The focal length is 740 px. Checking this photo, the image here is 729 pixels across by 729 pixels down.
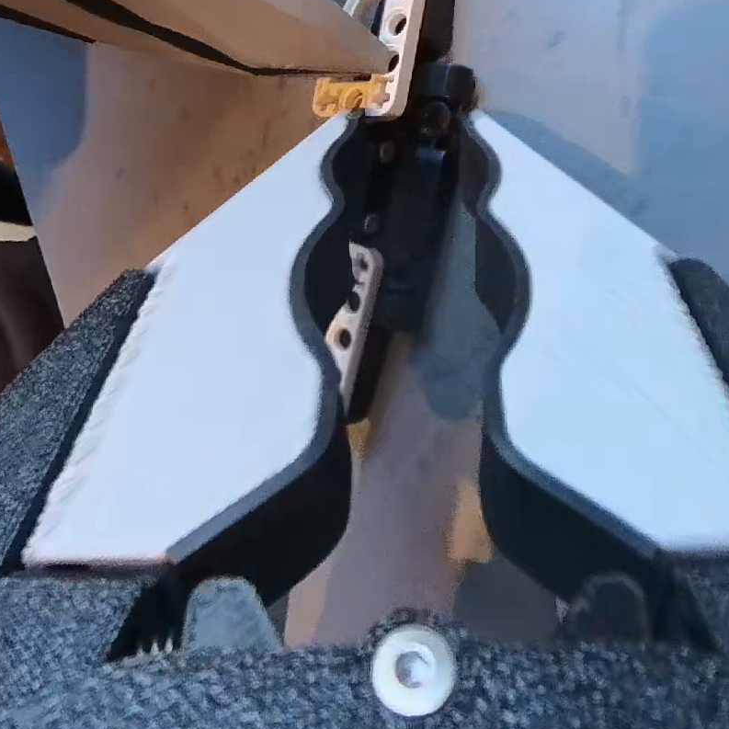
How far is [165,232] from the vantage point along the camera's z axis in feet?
0.679

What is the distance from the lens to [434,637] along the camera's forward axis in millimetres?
64

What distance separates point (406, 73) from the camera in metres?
0.140

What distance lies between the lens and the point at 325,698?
0.186 feet

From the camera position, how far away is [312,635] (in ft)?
0.604

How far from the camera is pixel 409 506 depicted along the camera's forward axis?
165 millimetres

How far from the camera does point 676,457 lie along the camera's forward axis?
73mm

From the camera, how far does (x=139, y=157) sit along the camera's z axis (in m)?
0.212

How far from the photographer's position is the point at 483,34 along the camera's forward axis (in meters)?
0.144
